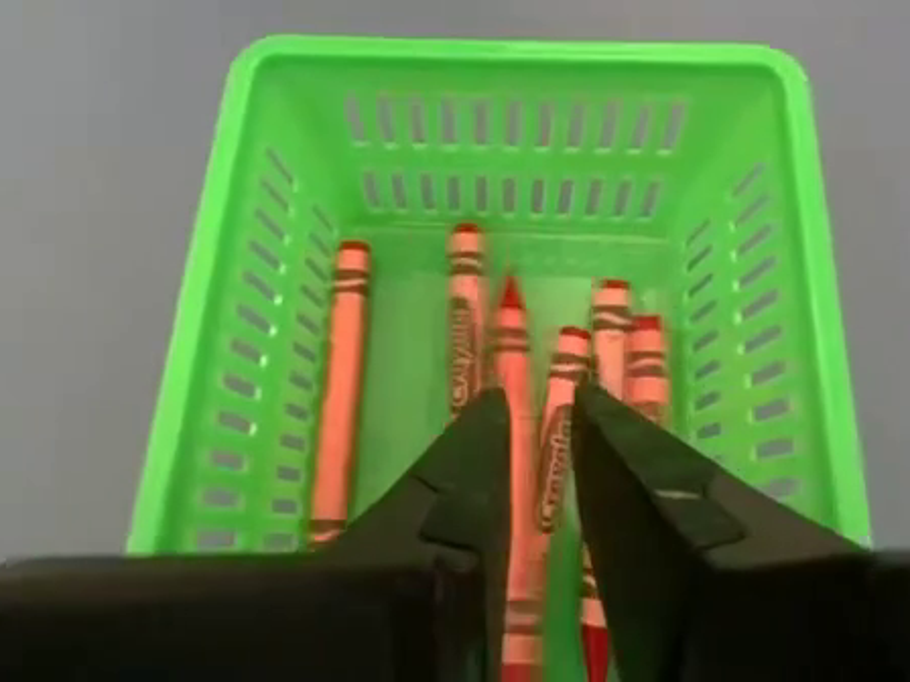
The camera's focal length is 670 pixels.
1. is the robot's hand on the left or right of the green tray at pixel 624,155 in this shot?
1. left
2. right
1.
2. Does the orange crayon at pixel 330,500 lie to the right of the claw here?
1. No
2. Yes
1.
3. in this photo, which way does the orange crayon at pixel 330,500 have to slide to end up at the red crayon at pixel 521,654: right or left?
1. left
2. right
2.
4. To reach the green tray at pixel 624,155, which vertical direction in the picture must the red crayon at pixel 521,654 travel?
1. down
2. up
2.
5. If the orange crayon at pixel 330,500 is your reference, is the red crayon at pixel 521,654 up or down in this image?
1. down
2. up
1.
